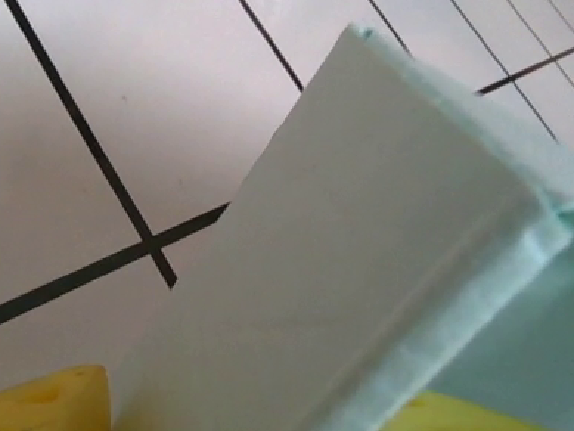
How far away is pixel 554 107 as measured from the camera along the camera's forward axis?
0.403m

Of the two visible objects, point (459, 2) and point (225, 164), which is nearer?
point (225, 164)

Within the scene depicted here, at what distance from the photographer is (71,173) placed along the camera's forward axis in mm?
146

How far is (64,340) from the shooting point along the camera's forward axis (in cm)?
12.6

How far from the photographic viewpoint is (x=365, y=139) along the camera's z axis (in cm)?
6.6

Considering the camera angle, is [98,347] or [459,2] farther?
[459,2]

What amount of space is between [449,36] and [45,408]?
32.9cm

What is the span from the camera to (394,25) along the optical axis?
1.018 ft

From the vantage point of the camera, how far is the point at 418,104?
0.060 meters

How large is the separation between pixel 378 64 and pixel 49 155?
10.3 centimetres

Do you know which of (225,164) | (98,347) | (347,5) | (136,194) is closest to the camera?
(98,347)

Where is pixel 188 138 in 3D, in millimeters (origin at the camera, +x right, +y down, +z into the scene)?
(-31, -24, 178)

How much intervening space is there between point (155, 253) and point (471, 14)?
0.317 meters

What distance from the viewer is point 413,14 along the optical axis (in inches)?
13.10

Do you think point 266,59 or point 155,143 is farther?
point 266,59

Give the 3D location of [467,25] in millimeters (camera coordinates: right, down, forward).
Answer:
(112, -119, 376)

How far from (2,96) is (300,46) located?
134 mm

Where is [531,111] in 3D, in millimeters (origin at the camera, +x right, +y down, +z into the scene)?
(148, -64, 373)

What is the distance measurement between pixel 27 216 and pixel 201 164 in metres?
0.059

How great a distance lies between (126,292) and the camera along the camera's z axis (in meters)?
0.142

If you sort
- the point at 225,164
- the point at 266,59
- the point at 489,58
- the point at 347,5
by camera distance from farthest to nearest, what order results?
the point at 489,58 → the point at 347,5 → the point at 266,59 → the point at 225,164

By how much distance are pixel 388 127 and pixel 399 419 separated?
3.8cm

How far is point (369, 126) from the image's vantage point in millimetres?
66
